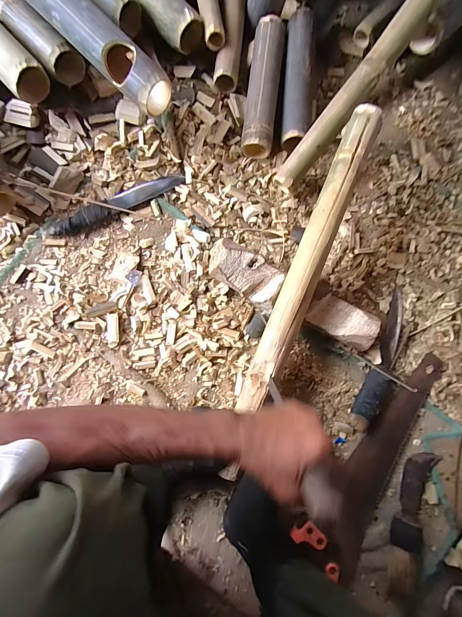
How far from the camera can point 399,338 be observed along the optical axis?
1.915ft

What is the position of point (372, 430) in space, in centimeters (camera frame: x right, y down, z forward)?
(27.4, 23.5, 55.9)

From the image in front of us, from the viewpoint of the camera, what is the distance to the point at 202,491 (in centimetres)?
52.6

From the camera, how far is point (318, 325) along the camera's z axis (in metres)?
0.53

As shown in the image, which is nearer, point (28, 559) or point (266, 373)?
point (28, 559)

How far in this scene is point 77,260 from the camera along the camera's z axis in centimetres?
54.5

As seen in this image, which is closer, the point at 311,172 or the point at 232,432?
the point at 232,432

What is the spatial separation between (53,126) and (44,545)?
681 mm

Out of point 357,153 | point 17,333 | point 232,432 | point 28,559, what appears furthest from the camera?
point 17,333

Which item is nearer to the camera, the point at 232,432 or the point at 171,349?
the point at 232,432

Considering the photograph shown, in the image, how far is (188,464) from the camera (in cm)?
46.0

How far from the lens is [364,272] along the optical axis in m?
0.59

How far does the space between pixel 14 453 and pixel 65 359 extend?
359 mm

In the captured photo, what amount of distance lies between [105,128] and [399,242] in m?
0.63

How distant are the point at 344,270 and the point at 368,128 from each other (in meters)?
0.25

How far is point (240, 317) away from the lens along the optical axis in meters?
0.56

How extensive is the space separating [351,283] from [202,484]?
48.0cm

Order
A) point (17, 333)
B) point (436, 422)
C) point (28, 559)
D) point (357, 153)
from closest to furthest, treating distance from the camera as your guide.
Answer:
point (28, 559)
point (357, 153)
point (17, 333)
point (436, 422)

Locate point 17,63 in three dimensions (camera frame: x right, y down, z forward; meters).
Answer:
(-0.350, -0.400, 0.472)

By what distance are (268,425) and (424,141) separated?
69.0 centimetres

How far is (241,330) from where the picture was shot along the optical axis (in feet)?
1.84

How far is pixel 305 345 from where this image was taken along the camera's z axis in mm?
570

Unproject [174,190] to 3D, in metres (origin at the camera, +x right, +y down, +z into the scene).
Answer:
(-0.112, -0.232, 0.569)
